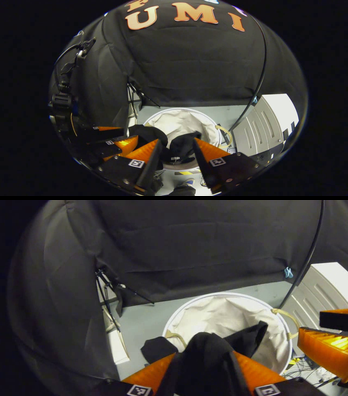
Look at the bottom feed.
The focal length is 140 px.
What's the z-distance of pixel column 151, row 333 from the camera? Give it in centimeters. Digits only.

90.1

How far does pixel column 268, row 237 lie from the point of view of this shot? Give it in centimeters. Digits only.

62.7

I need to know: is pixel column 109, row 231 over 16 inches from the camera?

Yes.

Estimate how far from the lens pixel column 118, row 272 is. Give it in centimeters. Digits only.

82.8

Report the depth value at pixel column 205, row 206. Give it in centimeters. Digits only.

53.4

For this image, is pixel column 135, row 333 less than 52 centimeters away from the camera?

No.

